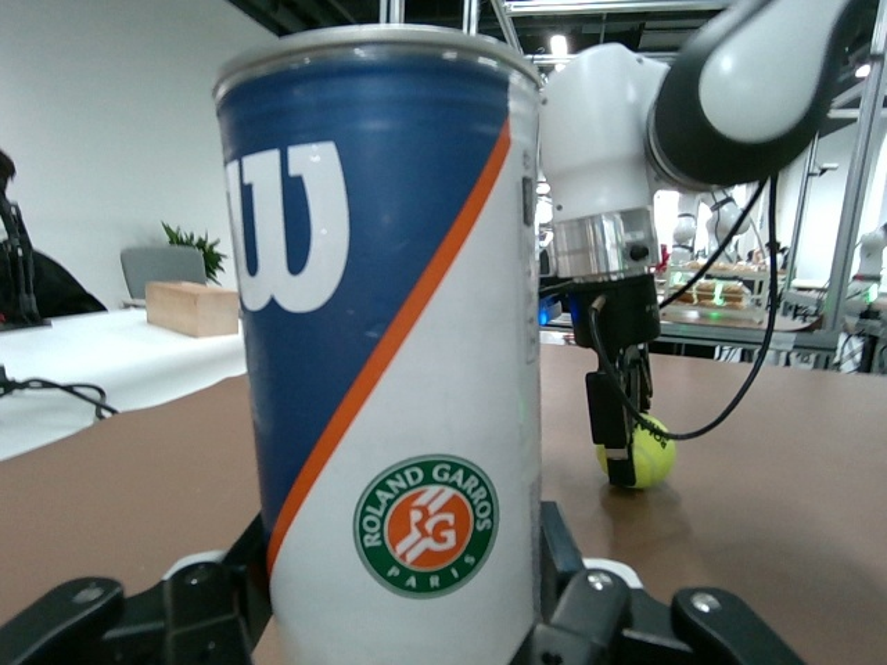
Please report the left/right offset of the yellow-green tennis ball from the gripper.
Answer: Around 182 mm right.
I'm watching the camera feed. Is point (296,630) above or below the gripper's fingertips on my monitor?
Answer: Point (296,630) appears below the gripper's fingertips in the shot.
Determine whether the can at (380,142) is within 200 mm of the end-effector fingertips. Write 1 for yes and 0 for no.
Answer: 1
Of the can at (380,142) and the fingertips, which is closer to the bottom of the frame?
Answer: The fingertips are closer to the bottom edge than the can at (380,142).
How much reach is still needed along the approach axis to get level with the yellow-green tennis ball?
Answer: Looks like 282 mm.
